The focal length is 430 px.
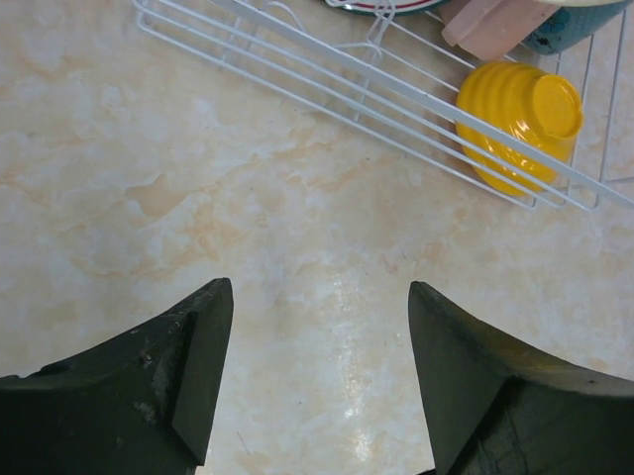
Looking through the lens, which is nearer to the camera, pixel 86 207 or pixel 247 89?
pixel 86 207

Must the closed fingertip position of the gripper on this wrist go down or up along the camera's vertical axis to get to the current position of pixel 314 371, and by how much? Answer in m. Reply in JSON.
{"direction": "down", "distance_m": 0.084}

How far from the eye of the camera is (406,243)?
36.6 cm

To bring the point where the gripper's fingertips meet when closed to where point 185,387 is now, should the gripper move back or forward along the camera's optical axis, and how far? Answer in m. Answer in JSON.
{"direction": "back", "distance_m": 0.051}

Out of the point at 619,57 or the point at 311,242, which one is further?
the point at 619,57

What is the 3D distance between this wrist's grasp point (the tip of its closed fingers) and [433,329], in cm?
4.7

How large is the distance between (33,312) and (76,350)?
0.120 feet

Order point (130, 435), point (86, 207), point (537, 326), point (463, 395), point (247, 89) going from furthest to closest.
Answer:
point (537, 326)
point (247, 89)
point (86, 207)
point (463, 395)
point (130, 435)

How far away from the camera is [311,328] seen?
0.332m

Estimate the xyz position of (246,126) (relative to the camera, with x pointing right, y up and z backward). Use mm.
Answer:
(-55, 87, -335)

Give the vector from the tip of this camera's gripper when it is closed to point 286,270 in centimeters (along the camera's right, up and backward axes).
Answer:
(-2.3, -0.6, -18.2)

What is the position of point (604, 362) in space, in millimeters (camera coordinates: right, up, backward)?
(290, -126, -427)

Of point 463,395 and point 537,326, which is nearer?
point 463,395

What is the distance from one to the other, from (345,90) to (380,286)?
0.170m

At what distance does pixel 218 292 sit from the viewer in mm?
130

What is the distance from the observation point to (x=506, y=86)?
350mm

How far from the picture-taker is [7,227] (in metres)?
0.272

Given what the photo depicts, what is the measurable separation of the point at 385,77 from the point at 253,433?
25.9 cm

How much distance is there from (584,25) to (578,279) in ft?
0.781

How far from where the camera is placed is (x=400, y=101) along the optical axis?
1.264 feet

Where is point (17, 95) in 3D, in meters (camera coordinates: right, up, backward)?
(-0.201, 0.096, -0.284)

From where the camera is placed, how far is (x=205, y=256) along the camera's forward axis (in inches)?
12.30

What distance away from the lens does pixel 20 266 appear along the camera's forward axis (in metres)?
0.272

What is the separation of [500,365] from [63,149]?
0.306 metres

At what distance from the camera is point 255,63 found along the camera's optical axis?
1.129 feet

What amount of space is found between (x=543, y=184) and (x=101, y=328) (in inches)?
13.54

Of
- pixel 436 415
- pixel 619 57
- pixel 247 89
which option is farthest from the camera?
pixel 619 57
